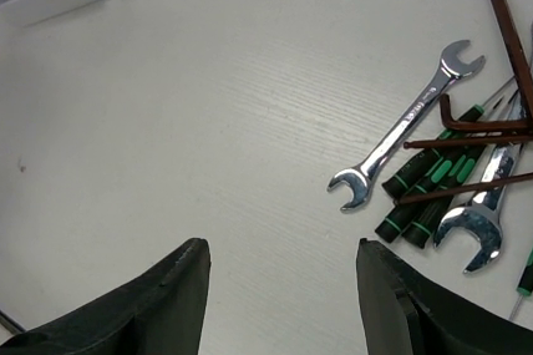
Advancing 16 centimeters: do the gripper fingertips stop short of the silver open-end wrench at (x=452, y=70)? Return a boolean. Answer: True
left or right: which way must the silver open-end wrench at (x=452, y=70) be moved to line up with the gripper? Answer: left
